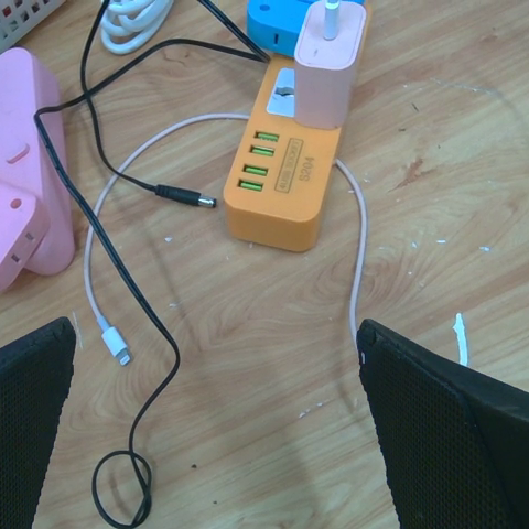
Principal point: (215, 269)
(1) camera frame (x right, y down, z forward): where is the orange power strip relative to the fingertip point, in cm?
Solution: (3.7, -7.7, 9.3)
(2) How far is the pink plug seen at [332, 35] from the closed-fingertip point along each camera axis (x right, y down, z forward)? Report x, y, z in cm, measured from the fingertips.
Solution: (5.3, -12.3, 6.3)
